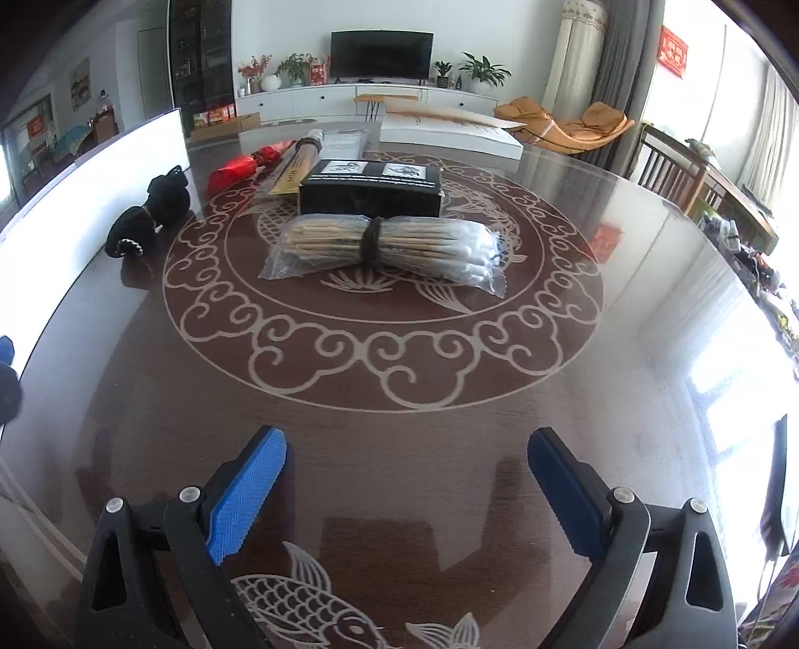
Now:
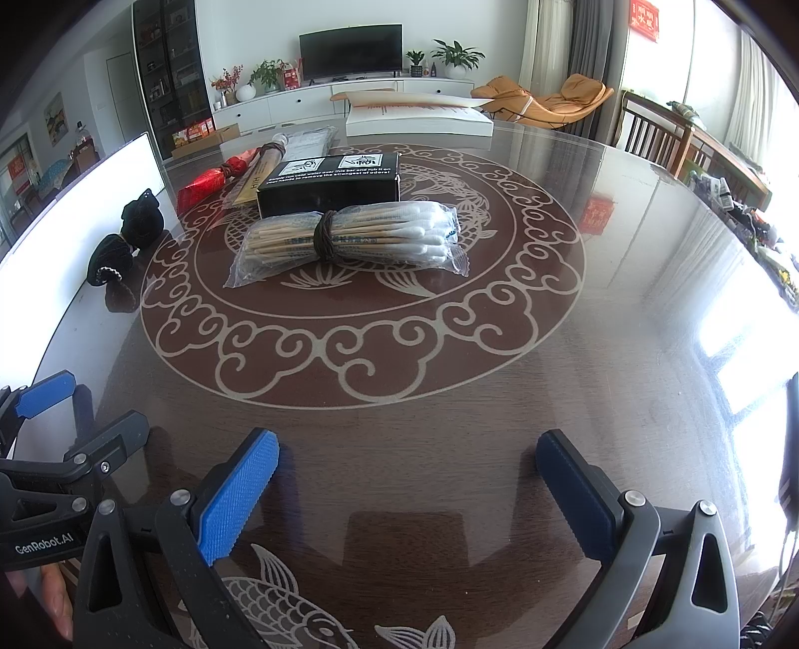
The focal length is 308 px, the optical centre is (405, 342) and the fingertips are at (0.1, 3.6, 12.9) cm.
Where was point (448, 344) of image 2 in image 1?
[483, 360]
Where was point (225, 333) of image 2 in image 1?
[260, 325]
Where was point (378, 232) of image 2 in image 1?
[426, 246]
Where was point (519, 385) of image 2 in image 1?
[545, 403]
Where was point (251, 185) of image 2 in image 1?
[288, 178]
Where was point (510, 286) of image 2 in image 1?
[539, 311]
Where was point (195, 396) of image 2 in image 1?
[226, 386]
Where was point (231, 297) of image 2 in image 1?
[266, 289]
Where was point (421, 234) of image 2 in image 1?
[467, 253]
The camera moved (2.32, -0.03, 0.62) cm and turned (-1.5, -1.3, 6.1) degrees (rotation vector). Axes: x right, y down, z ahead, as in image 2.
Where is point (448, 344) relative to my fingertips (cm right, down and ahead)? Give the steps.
Match in image 1: (483, 360)
Lens distortion: small
With the camera's turn undone = (483, 360) rotated by (1.5, 1.3, -6.1) degrees = (491, 343)
Shift in x = 491 - 448 = 43 px
Pixels from centre = 491 - 405 = 86 px
Depth = (focal length * move right - pixels from centre * move ahead) / shift = (308 * 2.32 - 86 * 0.62) / 43 = (714.56 - 53.32) / 43 = 661.24 / 43 = 15.4 cm
Right of the camera = (x - centre x) * depth / focal length = (448 - 405) * 15.4 / 308 = 2.2 cm
Down from the camera = (y - centre y) * depth / focal length = (344 - 342) * 15.4 / 308 = 0.1 cm
Offset = (right, down, depth) - fingertips = (2.2, 0.1, 15.4) - (0.1, 3.6, 12.9) = (2.1, -3.5, 2.5) cm
Between the fingers? no
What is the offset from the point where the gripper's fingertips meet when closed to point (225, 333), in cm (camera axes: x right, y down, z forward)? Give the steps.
Match in image 1: (260, 325)
Lens distortion: too large to triangulate
Depth ~ 14.8 cm
Right of the camera ~ -9.8 cm
Down from the camera ~ -0.5 cm
Offset = (right, down, depth) - fingertips = (-9.8, -0.5, 14.8) - (0.1, 3.6, 12.9) = (-9.9, -4.1, 1.9) cm
Between the fingers? no
